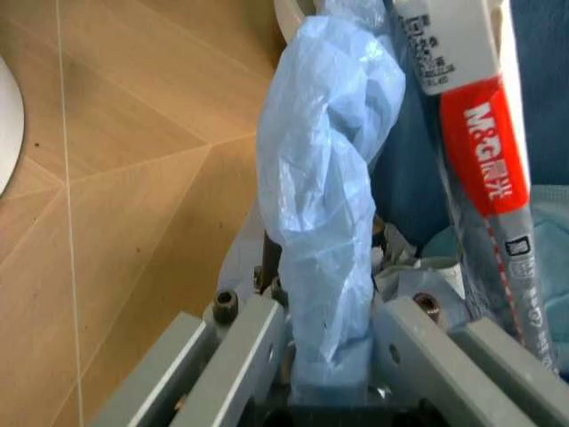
Looking at the surface at column 171, row 97 and the red-and-white tube at column 480, row 170, what sits nearer the lens is the red-and-white tube at column 480, row 170.
Looking at the surface at column 158, row 86 and the surface at column 34, row 362, what sits nearer the lens is the surface at column 34, row 362.
Going straight from the red-and-white tube at column 480, row 170 to the surface at column 158, row 86 covers 48.7 centimeters.
